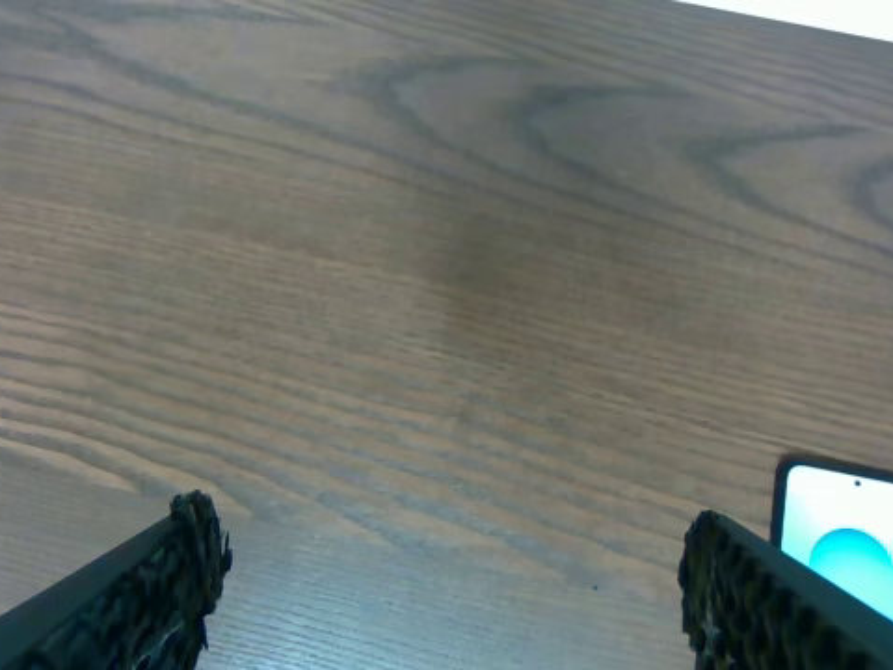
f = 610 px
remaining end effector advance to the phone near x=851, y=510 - 6.3in
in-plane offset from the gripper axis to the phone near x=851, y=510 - right by 7.9in, then down by 5.5in
